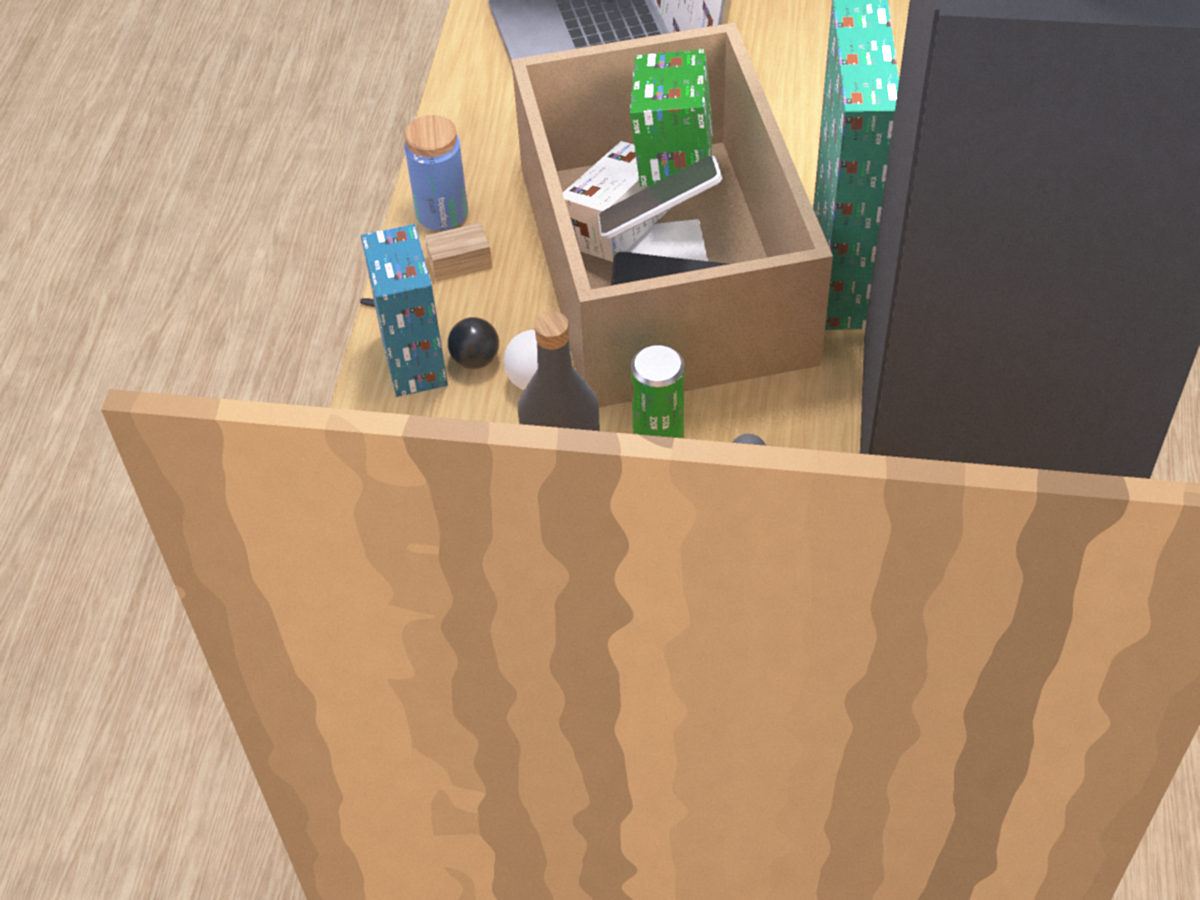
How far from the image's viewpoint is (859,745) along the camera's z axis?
150.6 cm

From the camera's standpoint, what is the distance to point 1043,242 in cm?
136.5

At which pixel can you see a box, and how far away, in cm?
(670, 113), 181.2 cm

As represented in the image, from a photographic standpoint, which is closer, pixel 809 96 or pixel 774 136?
pixel 774 136

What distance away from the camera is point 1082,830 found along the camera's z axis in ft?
5.171

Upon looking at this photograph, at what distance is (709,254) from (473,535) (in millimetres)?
732

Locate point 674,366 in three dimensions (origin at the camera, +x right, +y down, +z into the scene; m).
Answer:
(0.073, -0.082, 1.686)

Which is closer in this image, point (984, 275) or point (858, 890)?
point (984, 275)

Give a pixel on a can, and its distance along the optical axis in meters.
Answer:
(658,392), 1.684 meters

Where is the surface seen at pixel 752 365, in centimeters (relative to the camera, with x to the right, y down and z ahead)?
(16.3, -9.0, 183.0)

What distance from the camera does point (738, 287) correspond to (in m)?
1.727

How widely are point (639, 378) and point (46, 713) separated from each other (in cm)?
123.9

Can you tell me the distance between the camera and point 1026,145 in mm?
1288

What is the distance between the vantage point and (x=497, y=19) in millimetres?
2216

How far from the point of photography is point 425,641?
4.806ft

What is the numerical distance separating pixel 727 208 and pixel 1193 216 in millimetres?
754

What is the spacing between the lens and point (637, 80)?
1865mm

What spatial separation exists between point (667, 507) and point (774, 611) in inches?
6.04

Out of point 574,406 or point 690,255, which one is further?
point 690,255
